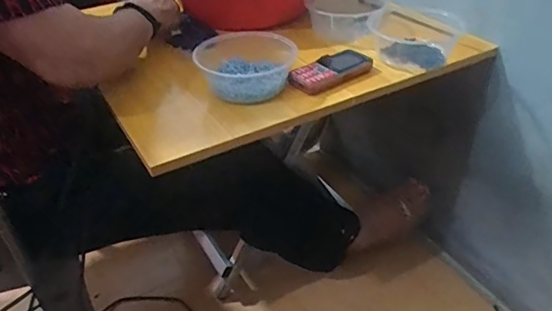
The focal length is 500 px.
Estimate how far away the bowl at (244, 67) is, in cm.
71.8
